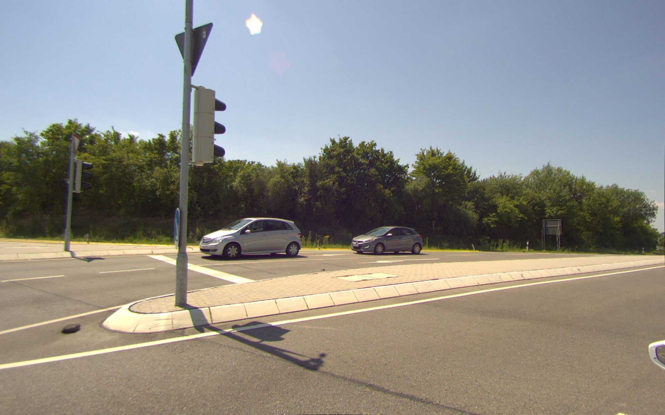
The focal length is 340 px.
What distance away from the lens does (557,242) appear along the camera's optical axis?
2000 inches

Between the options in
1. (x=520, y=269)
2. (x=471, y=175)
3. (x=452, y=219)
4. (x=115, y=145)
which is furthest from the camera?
(x=471, y=175)

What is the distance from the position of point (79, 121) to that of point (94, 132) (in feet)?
7.42

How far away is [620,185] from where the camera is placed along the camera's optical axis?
204 feet

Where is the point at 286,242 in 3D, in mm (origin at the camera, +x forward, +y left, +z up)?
(14520, 2073, -1354)

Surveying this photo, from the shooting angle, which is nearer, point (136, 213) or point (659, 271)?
point (659, 271)

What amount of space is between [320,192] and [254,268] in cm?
2397

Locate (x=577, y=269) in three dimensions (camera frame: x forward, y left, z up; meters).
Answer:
(11.12, -7.91, -1.86)

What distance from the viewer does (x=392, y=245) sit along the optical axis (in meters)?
17.9

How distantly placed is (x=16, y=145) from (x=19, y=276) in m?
29.0

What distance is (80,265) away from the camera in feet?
32.3

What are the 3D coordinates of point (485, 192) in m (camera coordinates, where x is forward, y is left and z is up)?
(42.51, -18.71, 2.16)

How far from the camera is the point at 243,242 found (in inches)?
518

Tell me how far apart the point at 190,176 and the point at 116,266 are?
71.5 ft

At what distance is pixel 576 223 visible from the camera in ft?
176

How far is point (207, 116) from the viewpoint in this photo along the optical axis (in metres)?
5.29

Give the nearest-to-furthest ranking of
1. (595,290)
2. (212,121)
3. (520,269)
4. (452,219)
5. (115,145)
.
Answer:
(212,121) → (595,290) → (520,269) → (115,145) → (452,219)

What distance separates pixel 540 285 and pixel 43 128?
130 feet

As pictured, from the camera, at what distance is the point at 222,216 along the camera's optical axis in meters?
32.1

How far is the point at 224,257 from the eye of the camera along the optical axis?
12556 mm

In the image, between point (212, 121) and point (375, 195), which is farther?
point (375, 195)

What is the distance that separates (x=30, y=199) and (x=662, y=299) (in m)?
41.8

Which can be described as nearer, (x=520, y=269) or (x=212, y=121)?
(x=212, y=121)
